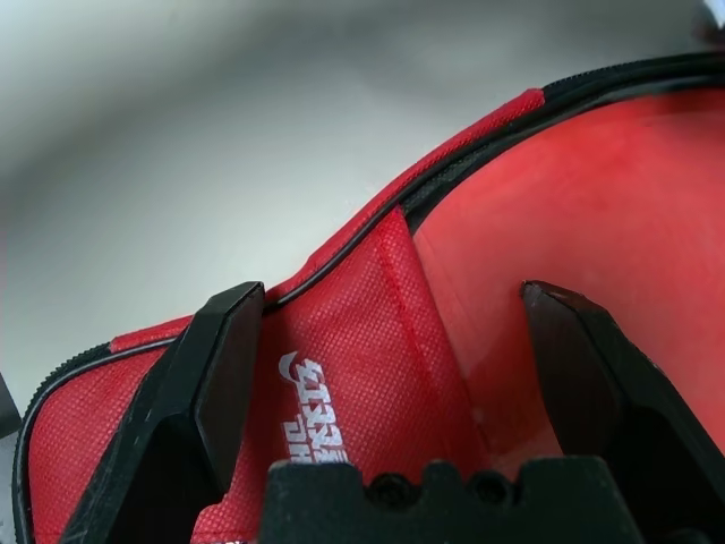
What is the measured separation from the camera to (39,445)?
0.422 ft

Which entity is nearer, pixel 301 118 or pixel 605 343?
pixel 605 343

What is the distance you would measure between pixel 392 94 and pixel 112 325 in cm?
11.5

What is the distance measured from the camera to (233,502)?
119mm

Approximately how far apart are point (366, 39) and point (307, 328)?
0.317ft

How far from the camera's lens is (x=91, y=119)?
0.503ft

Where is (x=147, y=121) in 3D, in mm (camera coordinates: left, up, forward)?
(71, 51, 150)

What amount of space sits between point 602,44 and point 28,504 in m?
0.217

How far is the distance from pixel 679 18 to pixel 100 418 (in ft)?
0.680

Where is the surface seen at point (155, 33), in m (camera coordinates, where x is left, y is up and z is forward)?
(0.071, 0.084, 0.156)

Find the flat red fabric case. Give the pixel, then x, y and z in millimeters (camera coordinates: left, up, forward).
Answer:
[374, 329], at (-5, -16, 124)

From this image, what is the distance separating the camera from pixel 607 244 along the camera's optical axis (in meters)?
0.124

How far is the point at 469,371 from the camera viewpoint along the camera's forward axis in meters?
0.124

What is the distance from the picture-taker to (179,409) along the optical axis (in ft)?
0.243

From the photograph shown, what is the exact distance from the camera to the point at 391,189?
0.423 feet

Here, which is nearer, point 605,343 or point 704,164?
point 605,343

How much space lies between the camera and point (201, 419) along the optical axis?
76 millimetres

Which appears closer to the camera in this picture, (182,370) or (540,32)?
(182,370)
